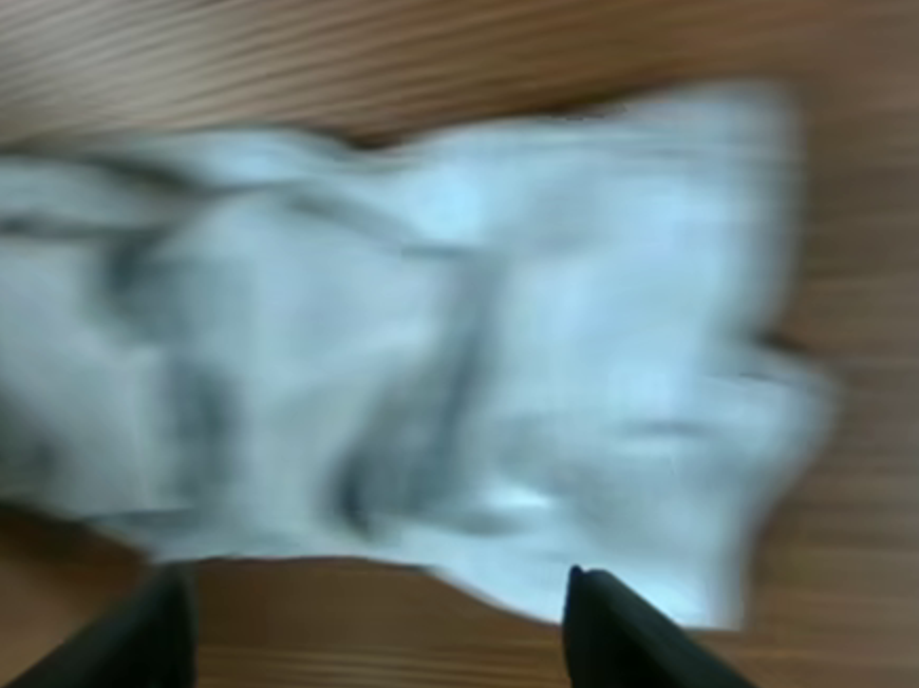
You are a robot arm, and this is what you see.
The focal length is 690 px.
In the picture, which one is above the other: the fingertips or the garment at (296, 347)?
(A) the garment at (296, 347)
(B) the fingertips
A
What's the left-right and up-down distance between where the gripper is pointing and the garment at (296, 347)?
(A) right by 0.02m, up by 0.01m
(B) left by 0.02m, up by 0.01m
B
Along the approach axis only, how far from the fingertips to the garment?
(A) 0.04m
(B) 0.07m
B
